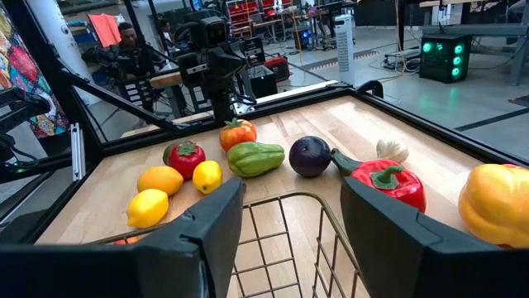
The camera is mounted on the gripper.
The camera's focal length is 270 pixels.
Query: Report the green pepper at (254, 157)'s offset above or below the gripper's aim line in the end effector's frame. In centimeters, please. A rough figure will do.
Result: The gripper's vertical error to the green pepper at (254, 157), expressed in its own frame, is 11 cm down.
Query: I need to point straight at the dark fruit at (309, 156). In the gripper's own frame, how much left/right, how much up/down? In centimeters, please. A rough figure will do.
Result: To line the gripper up with the dark fruit at (309, 156) in its own frame, it should move 6 cm to the right and 11 cm down.
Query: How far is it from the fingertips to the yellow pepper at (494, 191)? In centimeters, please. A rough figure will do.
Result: Around 25 cm to the yellow pepper at (494, 191).
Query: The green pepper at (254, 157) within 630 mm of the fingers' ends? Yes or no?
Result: Yes.
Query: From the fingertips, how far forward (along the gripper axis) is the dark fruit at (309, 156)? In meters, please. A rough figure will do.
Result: 0.30 m forward.
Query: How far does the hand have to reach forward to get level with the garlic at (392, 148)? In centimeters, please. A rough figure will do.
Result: Roughly 29 cm.
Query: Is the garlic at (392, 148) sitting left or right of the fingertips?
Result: I'd say right.
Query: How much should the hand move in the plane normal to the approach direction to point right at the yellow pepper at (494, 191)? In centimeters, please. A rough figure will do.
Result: Move the gripper 21 cm to the right and 7 cm down.
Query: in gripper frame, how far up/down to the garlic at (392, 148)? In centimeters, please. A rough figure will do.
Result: For the arm to point straight at the garlic at (392, 148), its up/down shift in the gripper frame is 9 cm down.
